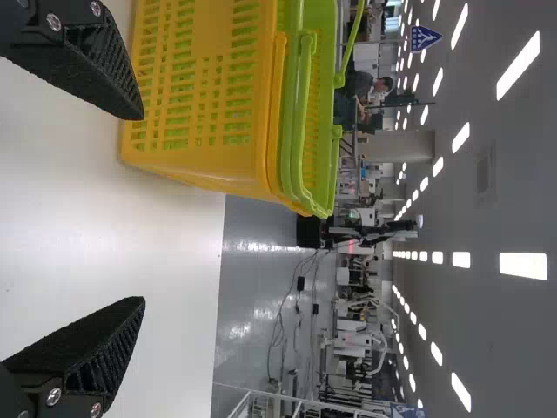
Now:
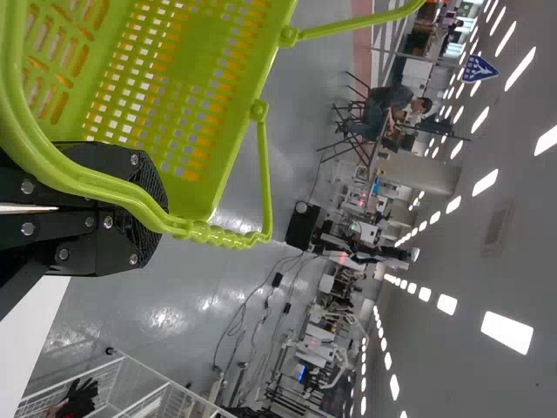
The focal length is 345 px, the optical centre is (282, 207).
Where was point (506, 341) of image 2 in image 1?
[527, 274]
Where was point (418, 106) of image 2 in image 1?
[381, 86]
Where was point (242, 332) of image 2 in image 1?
[284, 341]
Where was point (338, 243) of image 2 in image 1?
[346, 232]
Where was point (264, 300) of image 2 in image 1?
[294, 306]
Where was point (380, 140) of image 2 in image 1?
[356, 127]
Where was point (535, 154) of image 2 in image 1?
[498, 98]
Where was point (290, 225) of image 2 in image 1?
[298, 229]
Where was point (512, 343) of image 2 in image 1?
[532, 274]
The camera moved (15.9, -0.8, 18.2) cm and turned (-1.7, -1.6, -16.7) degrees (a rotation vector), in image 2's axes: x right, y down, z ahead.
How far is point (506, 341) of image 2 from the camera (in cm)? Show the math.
In image 1: (527, 274)
Lens distortion: small
With the camera's turn undone = (527, 274) rotated by (1.7, 1.6, 16.7) degrees = (511, 334)
Shift in y = 334 - 341 = -7 px, too small to triangulate
Depth ~ 355.9 cm
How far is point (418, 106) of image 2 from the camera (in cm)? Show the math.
In image 1: (381, 86)
Lens distortion: small
With the camera's turn undone = (381, 86) rotated by (1.7, 1.6, 16.7) degrees = (425, 109)
Shift in x = 425 - 418 = 7 px, too small to triangulate
Depth ~ 445.3 cm
